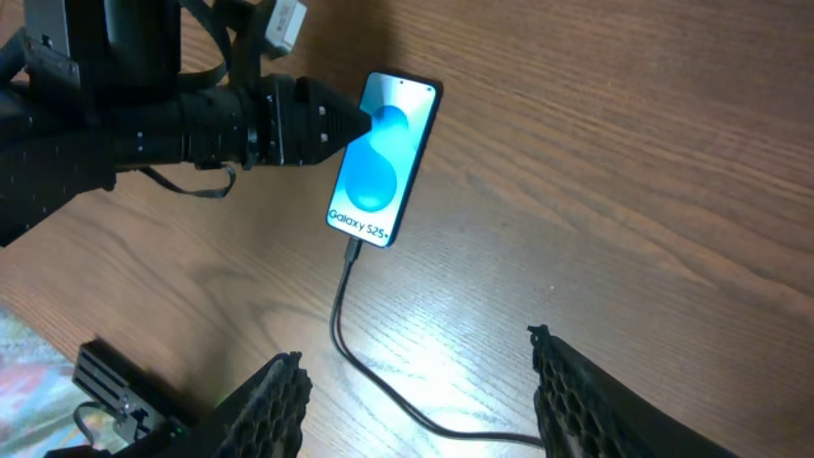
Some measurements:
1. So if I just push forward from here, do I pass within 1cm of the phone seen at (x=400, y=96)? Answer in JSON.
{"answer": false}
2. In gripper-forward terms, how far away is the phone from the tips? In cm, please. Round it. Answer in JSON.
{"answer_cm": 32}
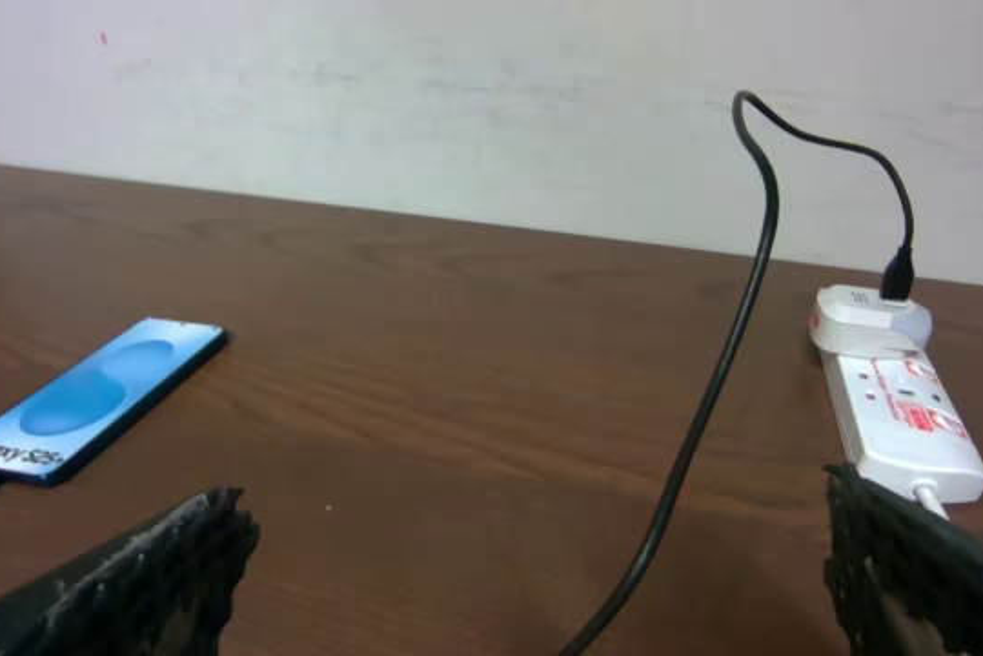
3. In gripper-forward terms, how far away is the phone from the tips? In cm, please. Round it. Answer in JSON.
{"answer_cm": 21}
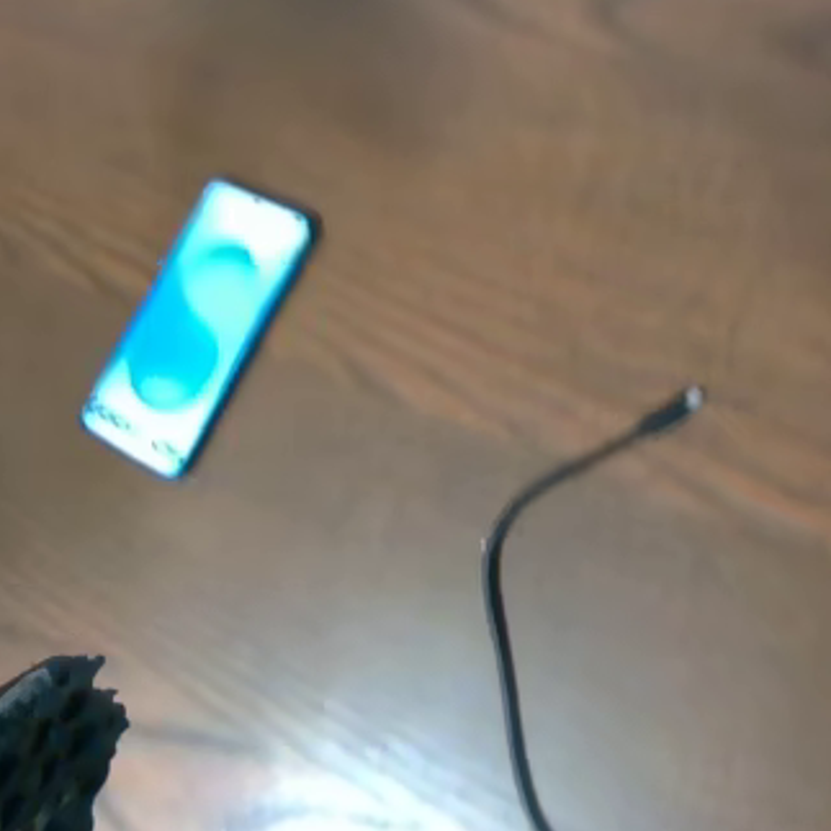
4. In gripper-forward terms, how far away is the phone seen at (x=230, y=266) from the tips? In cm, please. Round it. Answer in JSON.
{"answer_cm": 37}
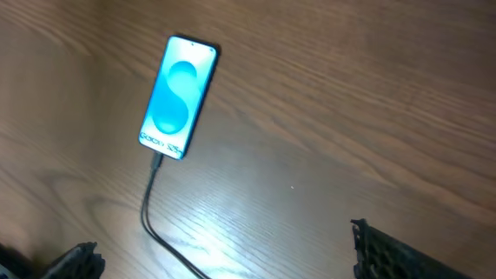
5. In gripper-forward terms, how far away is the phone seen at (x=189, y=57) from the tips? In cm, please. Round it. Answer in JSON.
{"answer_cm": 32}
